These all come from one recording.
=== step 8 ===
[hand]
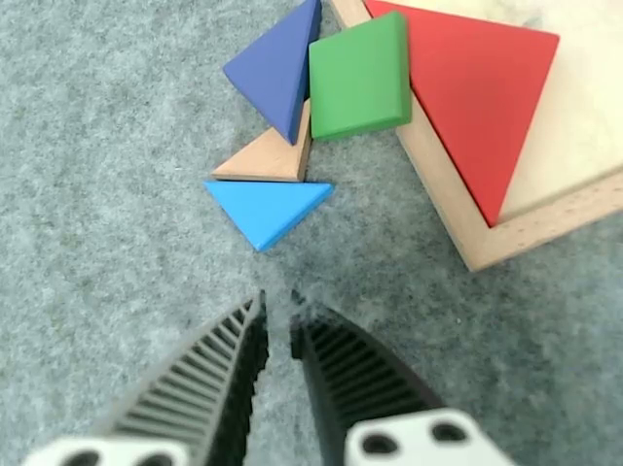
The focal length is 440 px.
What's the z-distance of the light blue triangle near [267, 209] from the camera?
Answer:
Approximately 157 mm.
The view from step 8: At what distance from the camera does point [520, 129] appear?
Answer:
Approximately 141 mm.
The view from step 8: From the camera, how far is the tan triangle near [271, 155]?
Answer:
Approximately 161 mm.
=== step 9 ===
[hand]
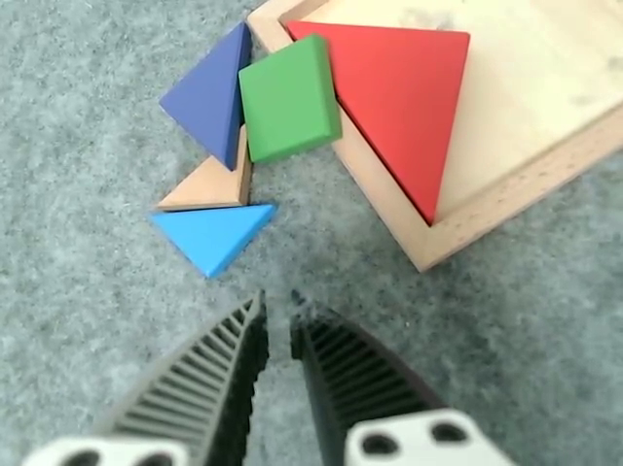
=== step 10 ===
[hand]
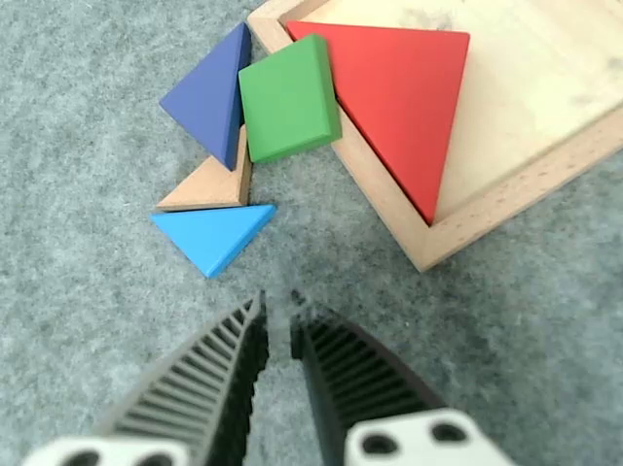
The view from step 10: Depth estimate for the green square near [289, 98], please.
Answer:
Approximately 156 mm.
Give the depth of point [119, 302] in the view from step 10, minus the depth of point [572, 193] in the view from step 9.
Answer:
31 mm.
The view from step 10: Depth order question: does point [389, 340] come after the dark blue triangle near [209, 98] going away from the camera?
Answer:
No.
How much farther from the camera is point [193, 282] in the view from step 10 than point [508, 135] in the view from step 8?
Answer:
26 mm.
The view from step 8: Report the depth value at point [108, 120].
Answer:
Approximately 196 mm.
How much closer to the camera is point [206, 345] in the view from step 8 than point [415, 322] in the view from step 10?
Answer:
37 mm.
